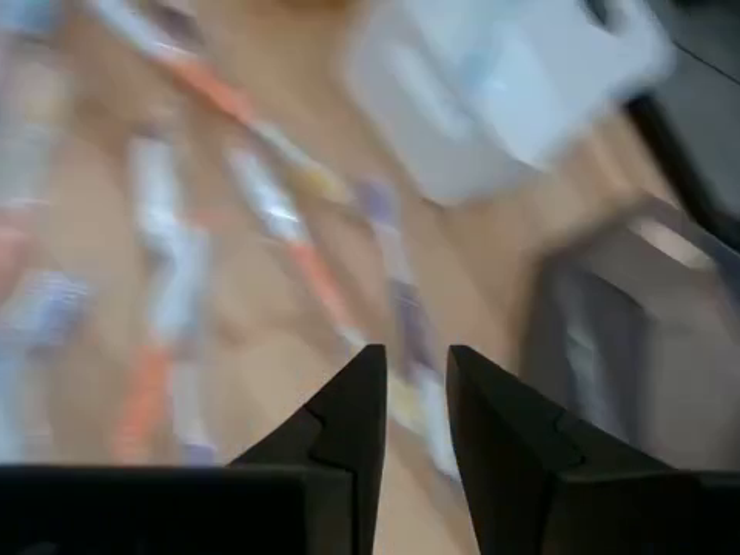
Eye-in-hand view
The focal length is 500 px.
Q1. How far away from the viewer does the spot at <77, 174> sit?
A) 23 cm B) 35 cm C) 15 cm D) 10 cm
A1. A

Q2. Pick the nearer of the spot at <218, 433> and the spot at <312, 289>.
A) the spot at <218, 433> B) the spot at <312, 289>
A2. A

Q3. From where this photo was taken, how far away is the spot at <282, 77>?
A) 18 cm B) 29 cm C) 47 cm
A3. B

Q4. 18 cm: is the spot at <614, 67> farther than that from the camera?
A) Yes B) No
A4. A

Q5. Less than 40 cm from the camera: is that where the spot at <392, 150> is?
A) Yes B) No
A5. A

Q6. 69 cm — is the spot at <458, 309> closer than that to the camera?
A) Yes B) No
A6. A

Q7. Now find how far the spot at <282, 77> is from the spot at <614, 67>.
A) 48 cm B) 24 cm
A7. B

